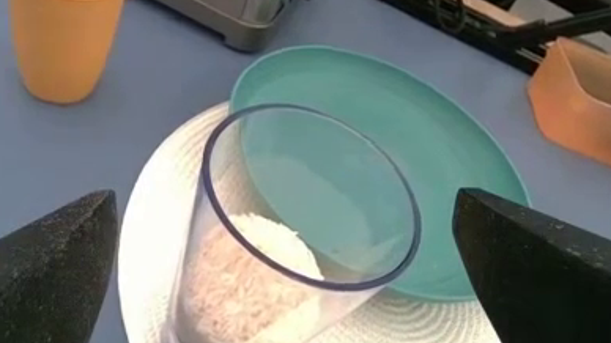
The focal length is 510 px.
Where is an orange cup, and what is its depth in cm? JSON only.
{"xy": [65, 19], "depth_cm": 32.5}
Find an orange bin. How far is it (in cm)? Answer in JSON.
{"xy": [600, 132], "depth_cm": 54.0}
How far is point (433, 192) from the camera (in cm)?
43.3
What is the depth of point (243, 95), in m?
0.413
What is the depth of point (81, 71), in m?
0.368
